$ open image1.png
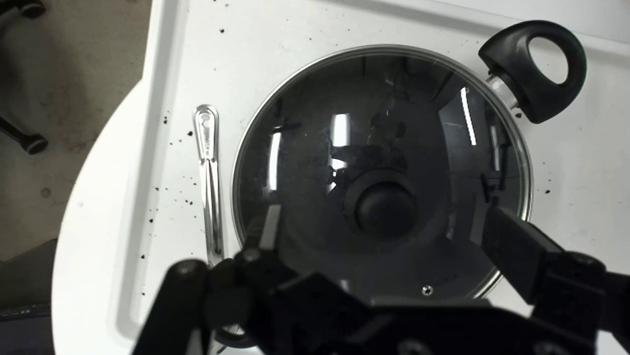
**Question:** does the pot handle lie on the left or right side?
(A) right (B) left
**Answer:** (A) right

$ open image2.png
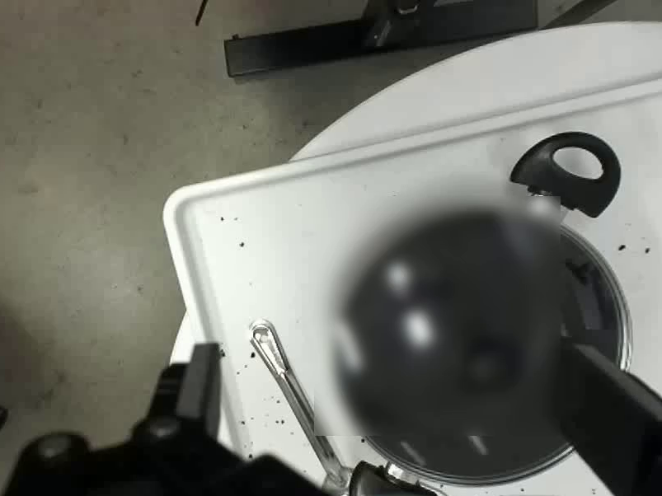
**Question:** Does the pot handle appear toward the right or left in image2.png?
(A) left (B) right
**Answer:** (B) right

